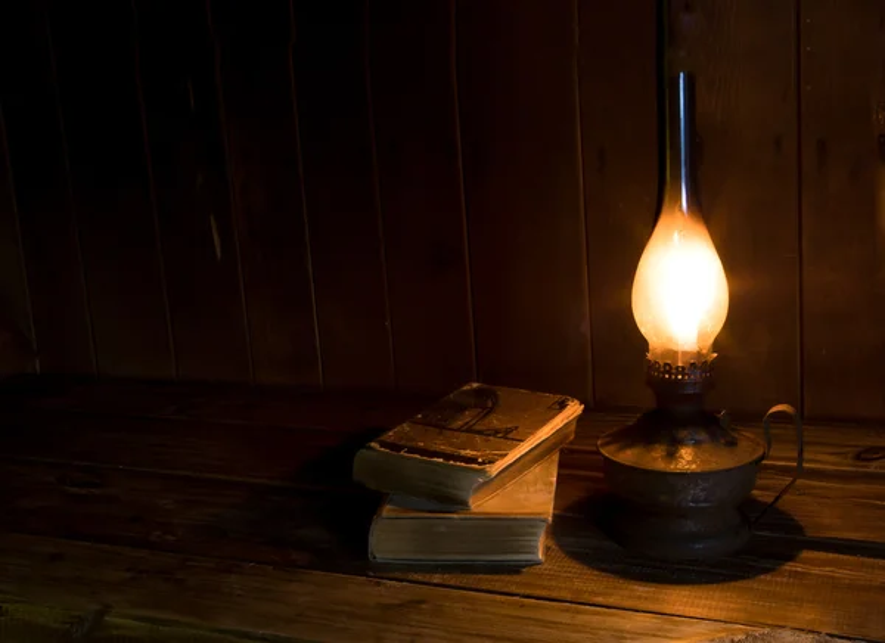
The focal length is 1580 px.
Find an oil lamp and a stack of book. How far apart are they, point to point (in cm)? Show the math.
Oil lamp: at (679, 435), depth ≈ 110.4 cm
Stack of book: at (469, 478), depth ≈ 110.5 cm
Offset in the image plane ≈ 15.0 cm
Depth offset = 110.5 - 110.4 = 0.1 cm
Distance = √(offset in the image plane² + depth offset²) = √(15.0² + 0.1²) = 15.0 cm
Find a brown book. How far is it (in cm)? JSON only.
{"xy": [469, 446], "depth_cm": 115.8}
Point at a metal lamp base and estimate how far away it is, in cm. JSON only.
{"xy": [679, 474], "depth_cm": 107.6}
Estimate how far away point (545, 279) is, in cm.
145.2
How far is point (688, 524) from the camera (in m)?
1.098
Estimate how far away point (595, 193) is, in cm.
141.3
